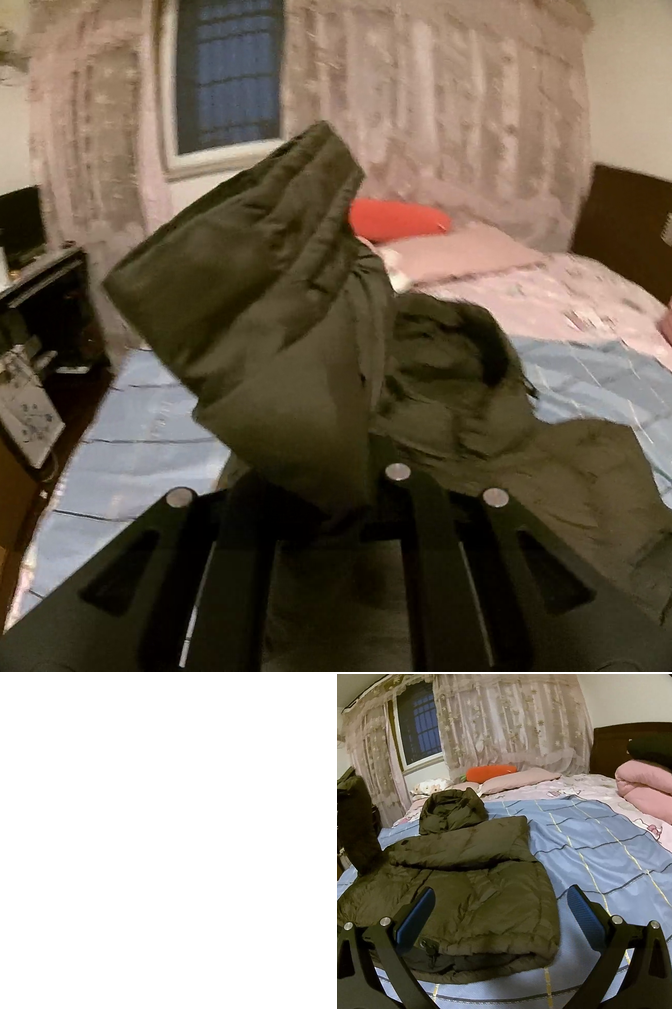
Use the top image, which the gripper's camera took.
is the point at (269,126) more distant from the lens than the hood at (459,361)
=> yes
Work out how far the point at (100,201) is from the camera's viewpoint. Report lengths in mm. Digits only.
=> 1028
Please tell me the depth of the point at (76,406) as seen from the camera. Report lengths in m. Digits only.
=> 1.162
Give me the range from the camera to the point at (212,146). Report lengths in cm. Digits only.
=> 120.3
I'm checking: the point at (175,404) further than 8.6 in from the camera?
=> yes
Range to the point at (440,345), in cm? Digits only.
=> 54.2
